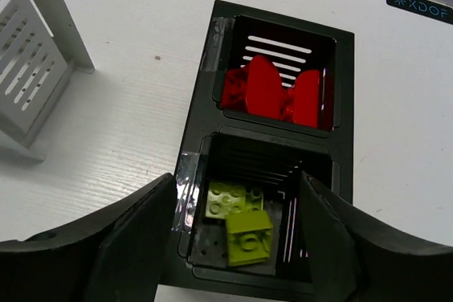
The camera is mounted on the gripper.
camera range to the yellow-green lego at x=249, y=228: 24 cm
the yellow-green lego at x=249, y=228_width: 4 cm
